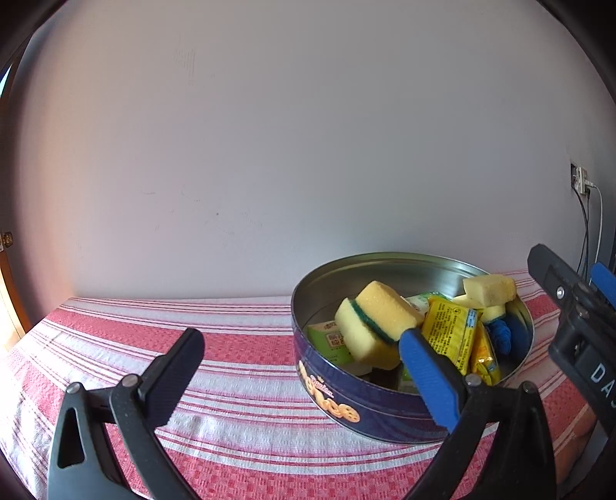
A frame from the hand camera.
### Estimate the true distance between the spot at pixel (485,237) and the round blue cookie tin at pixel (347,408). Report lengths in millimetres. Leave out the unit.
412

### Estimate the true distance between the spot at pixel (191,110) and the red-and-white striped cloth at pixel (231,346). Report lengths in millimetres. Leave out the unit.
362

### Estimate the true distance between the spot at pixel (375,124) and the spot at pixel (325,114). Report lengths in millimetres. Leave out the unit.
76

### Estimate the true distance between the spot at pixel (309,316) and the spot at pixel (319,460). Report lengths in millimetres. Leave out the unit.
185

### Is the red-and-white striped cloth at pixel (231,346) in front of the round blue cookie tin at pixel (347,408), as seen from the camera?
Nope

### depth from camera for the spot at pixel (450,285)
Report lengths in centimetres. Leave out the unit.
30

